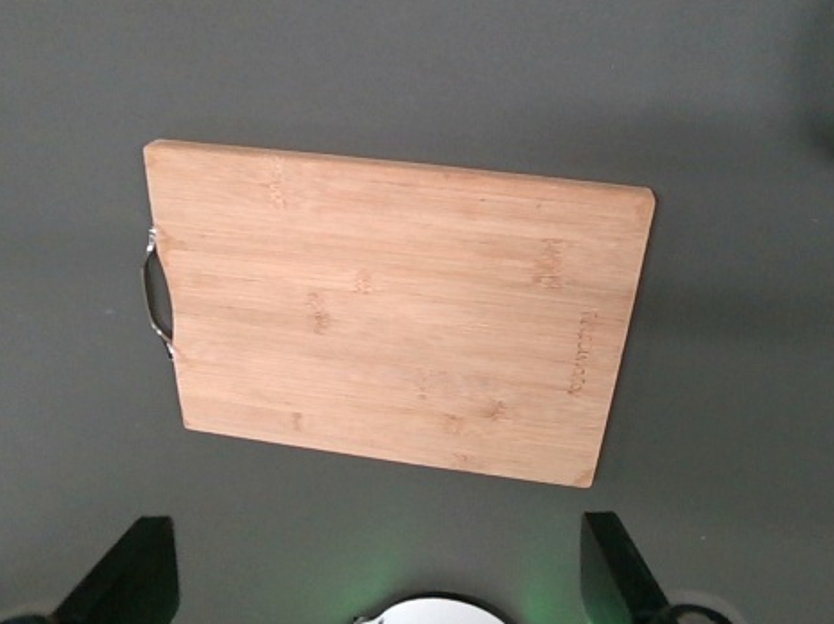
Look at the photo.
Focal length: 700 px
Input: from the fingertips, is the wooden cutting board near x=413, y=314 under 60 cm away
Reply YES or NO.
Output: YES
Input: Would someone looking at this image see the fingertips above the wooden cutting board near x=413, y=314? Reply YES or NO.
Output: NO
